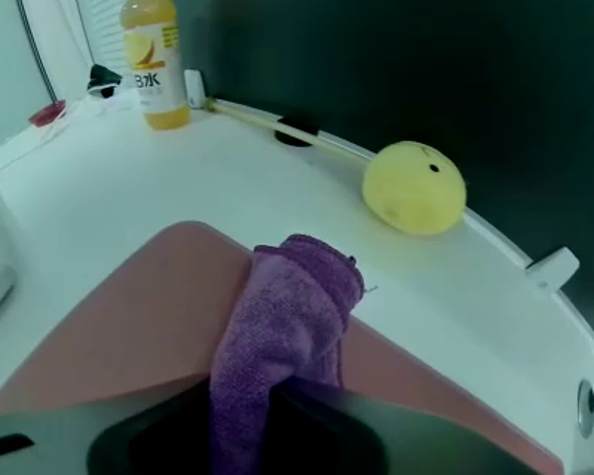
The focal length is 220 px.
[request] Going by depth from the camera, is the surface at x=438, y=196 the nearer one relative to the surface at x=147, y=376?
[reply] nope
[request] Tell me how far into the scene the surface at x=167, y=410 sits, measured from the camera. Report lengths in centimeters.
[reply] approximately 5.0 cm
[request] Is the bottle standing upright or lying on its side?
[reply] Standing upright
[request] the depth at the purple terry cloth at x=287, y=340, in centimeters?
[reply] approximately 8.7 cm
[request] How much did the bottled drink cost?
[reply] The photo doesn't show a price, so I can't tell what the drink cost.
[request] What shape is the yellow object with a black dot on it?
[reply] It is round, like a ball.
